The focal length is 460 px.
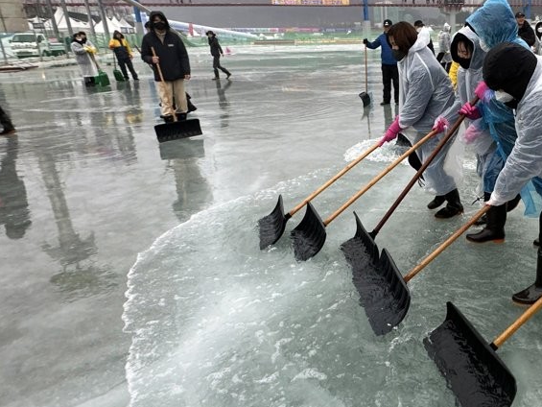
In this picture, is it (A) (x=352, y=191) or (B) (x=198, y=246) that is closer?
(B) (x=198, y=246)

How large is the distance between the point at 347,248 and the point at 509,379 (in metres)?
1.55

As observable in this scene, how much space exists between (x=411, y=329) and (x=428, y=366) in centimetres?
29

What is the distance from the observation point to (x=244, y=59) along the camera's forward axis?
28.1 meters

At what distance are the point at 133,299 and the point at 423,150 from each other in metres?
2.36

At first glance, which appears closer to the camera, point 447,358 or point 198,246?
point 447,358

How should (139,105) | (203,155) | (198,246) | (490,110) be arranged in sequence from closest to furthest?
(490,110) → (198,246) → (203,155) → (139,105)

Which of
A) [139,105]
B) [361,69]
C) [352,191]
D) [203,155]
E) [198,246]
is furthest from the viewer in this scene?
[361,69]

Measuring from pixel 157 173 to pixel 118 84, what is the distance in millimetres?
10660

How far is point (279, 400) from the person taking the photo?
6.33 feet

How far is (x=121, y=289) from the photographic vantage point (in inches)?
119

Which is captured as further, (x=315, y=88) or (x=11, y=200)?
(x=315, y=88)

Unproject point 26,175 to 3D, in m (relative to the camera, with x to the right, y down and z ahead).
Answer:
(-2.70, -0.32, 5.75)

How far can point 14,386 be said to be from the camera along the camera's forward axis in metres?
2.33

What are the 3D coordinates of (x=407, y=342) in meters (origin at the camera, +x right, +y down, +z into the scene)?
(0.67, 0.68, 2.15)

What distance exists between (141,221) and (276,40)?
4623 centimetres

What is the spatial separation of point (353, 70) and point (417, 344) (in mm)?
16324

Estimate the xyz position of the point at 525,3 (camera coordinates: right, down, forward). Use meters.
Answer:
(29.77, -23.61, 49.23)

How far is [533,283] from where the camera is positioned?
94.0 inches

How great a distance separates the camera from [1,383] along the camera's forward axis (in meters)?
2.36

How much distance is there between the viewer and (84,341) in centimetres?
256

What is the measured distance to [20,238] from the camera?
3.97 meters

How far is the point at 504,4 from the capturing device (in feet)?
8.56
